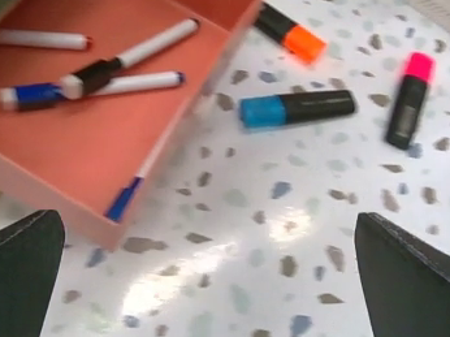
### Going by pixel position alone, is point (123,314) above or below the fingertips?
below

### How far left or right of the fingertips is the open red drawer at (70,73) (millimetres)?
87 millimetres to the left

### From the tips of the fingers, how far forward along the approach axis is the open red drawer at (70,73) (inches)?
5.8 inches

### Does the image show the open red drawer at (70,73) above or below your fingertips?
above

